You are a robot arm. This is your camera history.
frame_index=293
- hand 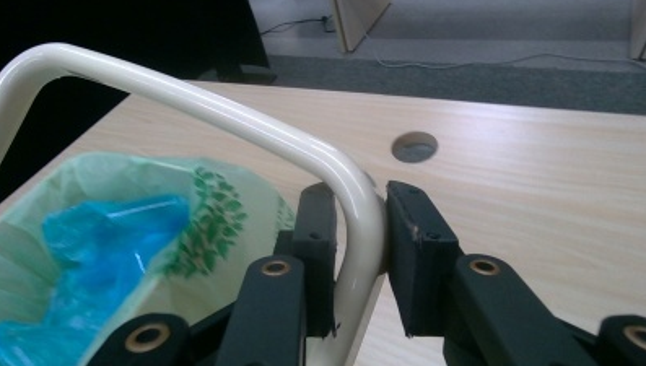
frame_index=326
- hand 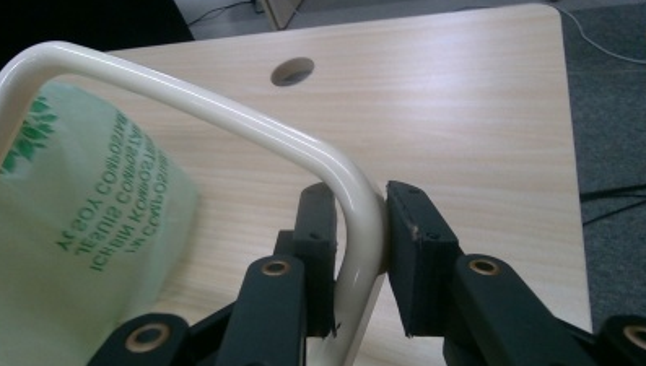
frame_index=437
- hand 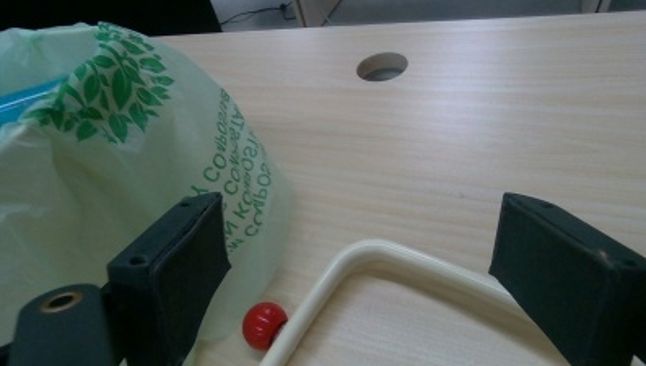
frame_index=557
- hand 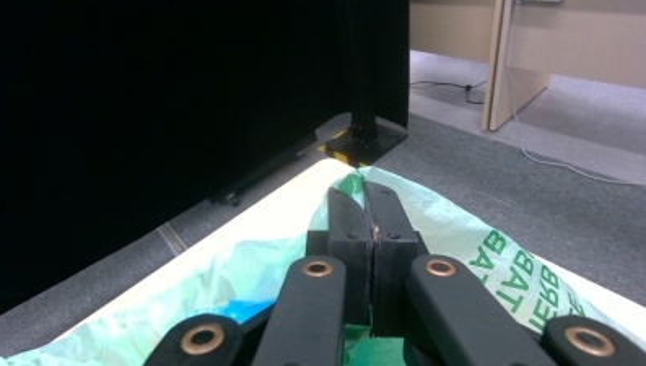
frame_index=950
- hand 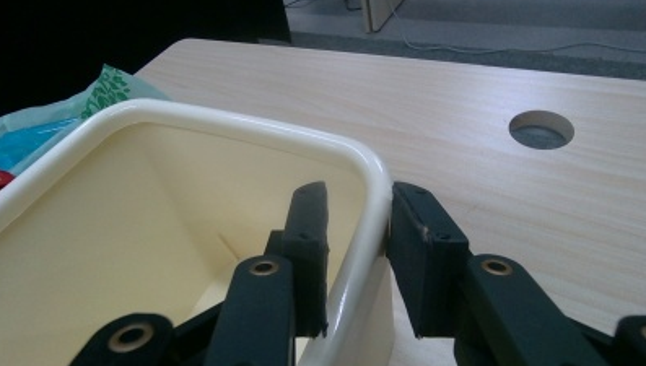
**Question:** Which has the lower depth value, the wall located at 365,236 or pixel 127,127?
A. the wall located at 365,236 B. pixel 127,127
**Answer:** A.

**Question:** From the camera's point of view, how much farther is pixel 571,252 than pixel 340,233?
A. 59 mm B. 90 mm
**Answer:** A.

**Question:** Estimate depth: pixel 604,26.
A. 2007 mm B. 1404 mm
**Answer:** B.

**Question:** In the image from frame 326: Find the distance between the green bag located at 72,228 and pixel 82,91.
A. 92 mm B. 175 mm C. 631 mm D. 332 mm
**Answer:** A.

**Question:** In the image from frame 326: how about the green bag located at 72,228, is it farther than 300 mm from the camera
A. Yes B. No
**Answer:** B.

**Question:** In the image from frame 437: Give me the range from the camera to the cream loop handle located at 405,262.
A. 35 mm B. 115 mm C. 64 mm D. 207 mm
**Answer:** D.

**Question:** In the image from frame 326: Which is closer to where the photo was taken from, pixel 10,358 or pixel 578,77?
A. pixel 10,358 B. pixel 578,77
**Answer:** A.

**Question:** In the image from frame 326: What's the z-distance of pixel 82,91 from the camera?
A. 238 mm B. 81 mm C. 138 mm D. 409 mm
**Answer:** A.

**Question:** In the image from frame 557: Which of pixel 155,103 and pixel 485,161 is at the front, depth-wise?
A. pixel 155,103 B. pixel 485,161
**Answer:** A.

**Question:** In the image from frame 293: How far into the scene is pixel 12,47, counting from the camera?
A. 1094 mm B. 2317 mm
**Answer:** A.

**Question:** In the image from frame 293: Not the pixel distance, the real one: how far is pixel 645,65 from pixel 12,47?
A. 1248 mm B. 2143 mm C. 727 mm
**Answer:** B.

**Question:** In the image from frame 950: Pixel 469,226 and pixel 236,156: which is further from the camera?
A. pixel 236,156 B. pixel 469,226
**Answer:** B.

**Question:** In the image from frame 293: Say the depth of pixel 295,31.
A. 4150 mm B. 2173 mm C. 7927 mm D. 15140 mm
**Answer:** B.

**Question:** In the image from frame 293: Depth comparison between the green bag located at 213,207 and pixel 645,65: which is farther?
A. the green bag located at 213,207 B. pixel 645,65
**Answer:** B.

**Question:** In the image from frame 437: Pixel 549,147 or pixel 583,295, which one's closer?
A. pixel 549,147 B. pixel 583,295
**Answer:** B.

